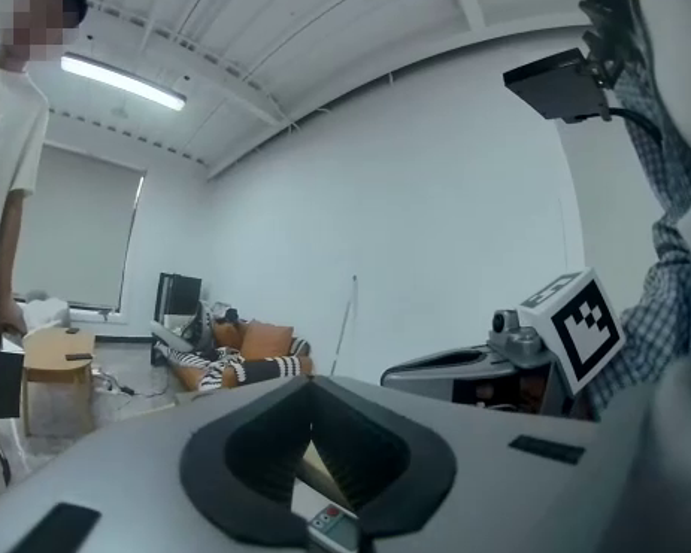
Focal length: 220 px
[request] Which one is deeper in the image, the spot at x=336, y=279 or the spot at x=248, y=179? Reply in plain English.
[reply] For the spot at x=248, y=179 versus the spot at x=336, y=279, the deeper object is the spot at x=248, y=179.
[request] Let me know the depth of the spot at x=418, y=70. Reply in plain English.
[reply] Looking through the camera, the spot at x=418, y=70 is about 1.37 m away.
[request] Identify whichever of the spot at x=238, y=306 and the spot at x=306, y=352 lies farther from the camera. Reply in plain English.
[reply] Of the pair the spot at x=238, y=306 and the spot at x=306, y=352, the one farther out is the spot at x=238, y=306.
